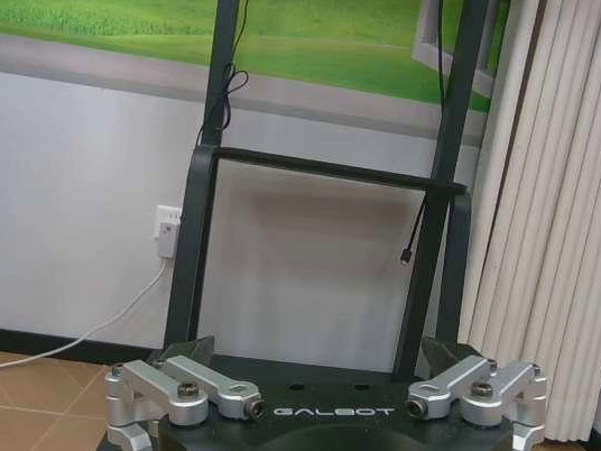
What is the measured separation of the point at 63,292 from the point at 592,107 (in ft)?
4.27

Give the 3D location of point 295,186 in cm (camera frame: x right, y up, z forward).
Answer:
(-1.4, 9.4, 108.2)

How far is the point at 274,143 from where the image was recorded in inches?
42.06

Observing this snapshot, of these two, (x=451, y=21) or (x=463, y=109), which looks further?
(x=451, y=21)

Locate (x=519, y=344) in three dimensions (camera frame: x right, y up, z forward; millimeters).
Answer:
(510, -279, 1009)

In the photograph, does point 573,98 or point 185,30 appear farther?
point 185,30

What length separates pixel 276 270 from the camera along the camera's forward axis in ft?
3.63

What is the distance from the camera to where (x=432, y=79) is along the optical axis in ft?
3.51

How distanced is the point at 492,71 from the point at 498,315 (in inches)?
22.88

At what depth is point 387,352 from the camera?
1151 mm

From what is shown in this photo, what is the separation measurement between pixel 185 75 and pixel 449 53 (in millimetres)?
628

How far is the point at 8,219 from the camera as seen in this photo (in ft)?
3.46

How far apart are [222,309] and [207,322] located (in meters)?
0.05

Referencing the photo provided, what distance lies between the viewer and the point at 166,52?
3.368 feet

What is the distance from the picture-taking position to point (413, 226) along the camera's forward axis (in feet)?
3.67

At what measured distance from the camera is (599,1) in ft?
3.04

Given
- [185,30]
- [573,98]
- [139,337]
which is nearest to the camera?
[573,98]

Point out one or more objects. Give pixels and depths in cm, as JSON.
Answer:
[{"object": "black TV stand", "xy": [325, 254], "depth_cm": 110.9}]
